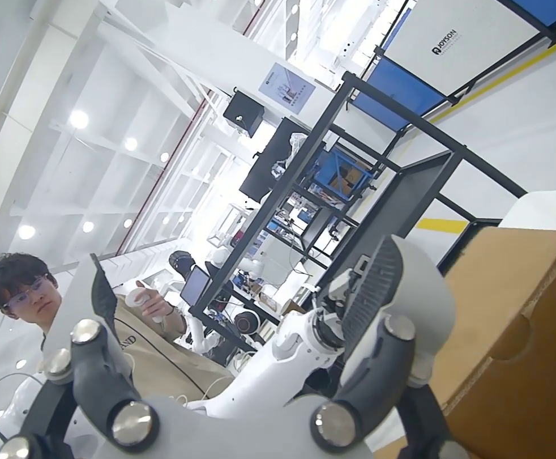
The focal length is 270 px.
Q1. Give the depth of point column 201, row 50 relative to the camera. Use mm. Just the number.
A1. 3452

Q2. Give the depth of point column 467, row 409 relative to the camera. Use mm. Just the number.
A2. 266

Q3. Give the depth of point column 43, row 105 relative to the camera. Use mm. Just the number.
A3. 2513

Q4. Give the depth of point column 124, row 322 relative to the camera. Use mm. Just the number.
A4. 826

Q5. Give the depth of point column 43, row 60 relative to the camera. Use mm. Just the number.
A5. 2458

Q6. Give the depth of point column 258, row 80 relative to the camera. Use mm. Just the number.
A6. 3506

